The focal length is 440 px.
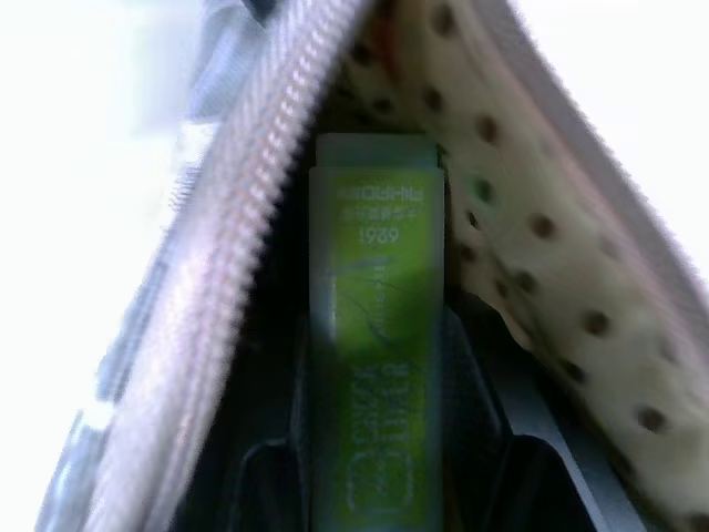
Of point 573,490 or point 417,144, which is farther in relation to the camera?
point 417,144

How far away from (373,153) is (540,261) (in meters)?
0.03

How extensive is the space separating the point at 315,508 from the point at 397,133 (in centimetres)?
6.3

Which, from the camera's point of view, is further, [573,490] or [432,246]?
[432,246]

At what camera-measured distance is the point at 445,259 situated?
82 millimetres

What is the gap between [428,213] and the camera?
7.1cm

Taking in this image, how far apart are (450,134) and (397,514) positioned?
0.06 metres

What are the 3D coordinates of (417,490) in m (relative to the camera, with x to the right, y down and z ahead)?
(0.011, 0.036, 0.069)

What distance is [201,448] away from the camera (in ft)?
0.17

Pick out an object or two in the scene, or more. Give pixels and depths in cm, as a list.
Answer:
- pale green marker [377,331]: 7.0 cm

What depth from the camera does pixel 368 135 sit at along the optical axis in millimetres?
72

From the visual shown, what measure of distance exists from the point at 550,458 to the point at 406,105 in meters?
0.06

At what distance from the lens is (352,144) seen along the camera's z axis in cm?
7.2

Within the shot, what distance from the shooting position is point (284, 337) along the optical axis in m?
0.07

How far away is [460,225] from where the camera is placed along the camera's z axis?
77 mm

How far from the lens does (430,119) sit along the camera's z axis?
73 millimetres

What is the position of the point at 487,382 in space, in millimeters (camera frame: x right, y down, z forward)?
(19, 16, 60)
